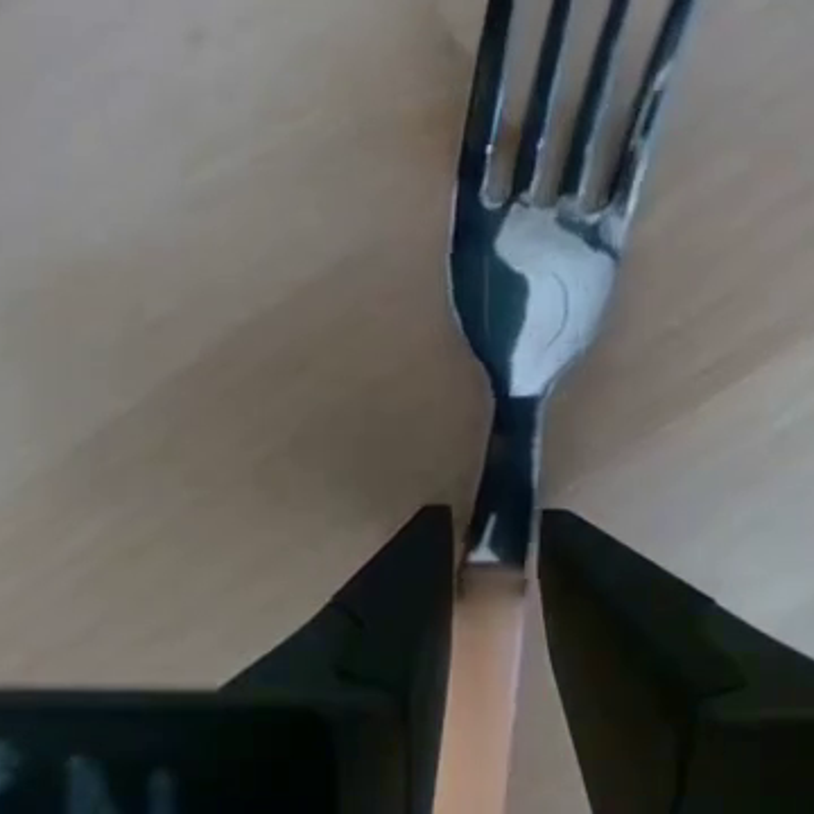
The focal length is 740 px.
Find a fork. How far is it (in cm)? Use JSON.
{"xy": [537, 247], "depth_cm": 9.7}
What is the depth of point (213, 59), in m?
0.090
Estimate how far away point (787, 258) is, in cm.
10.4
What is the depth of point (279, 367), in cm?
10.5
